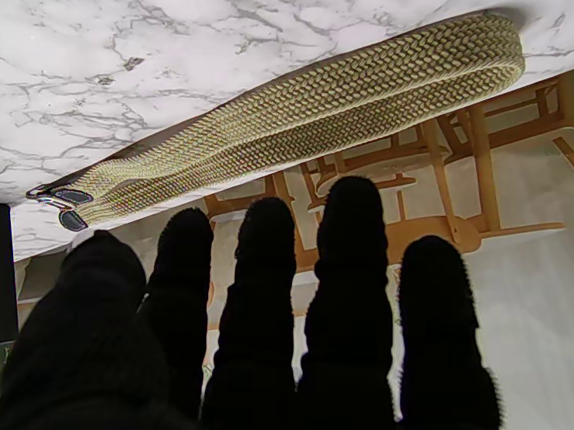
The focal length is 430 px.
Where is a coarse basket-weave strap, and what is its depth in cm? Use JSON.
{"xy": [357, 97], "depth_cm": 27.5}
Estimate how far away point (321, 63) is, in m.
0.274
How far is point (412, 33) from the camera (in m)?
0.255
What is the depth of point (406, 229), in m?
0.587
